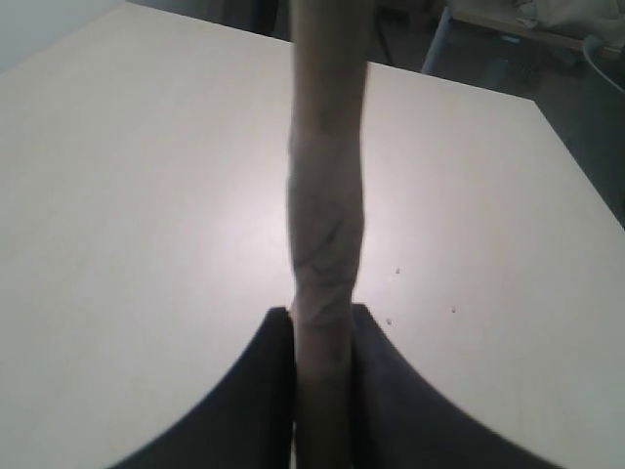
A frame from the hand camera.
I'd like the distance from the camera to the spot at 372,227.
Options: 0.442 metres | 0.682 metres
0.442 metres
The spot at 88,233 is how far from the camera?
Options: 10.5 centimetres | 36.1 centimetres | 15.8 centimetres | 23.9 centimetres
36.1 centimetres
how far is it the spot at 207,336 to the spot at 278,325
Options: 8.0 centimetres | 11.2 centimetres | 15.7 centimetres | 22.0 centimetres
22.0 centimetres
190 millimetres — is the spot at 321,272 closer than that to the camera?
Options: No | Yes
Yes
